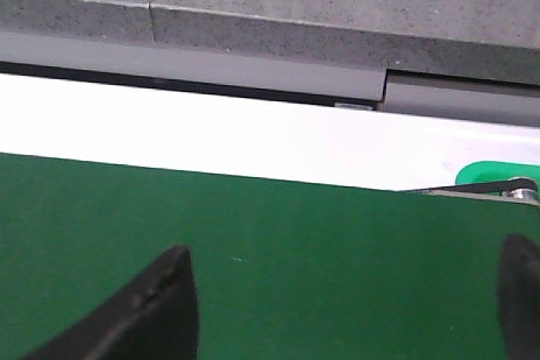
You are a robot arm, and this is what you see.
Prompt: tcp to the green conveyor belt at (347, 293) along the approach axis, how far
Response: Looks like 17.6 cm.

